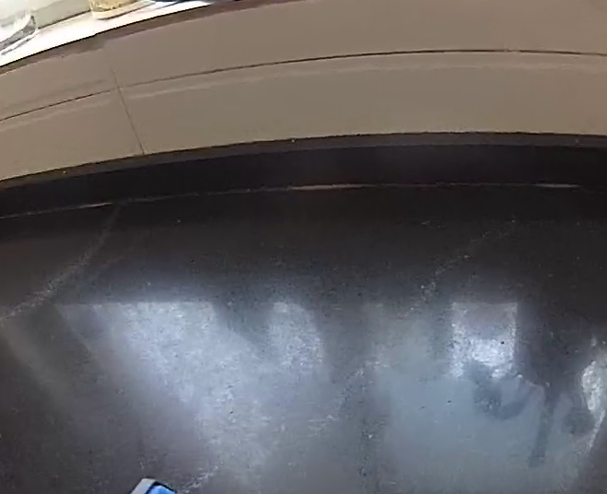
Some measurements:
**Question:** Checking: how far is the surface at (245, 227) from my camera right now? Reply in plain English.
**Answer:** The surface at (245, 227) is at a depth of 46.4 cm.

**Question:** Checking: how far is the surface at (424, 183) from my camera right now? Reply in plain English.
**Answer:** The surface at (424, 183) is at a depth of 45.6 cm.

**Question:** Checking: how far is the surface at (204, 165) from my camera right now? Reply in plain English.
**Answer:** The surface at (204, 165) is at a depth of 49.6 cm.

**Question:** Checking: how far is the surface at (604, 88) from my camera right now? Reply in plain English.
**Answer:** The surface at (604, 88) is at a depth of 37.3 cm.

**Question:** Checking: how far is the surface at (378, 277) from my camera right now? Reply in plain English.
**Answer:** The surface at (378, 277) is at a depth of 38.9 cm.

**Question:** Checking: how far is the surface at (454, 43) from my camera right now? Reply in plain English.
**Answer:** The surface at (454, 43) is at a depth of 38.5 cm.

